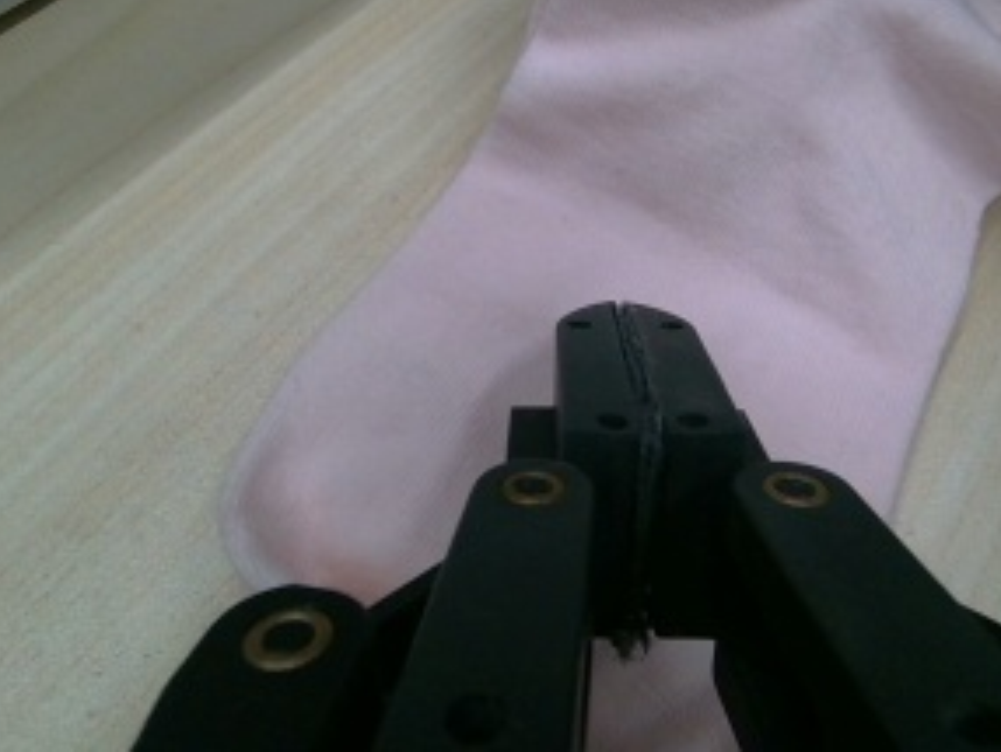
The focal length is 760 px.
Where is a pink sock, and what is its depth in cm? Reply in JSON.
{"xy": [792, 89], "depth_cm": 12.4}
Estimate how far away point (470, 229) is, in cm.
12.0
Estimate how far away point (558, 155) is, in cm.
12.0
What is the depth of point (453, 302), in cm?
10.8
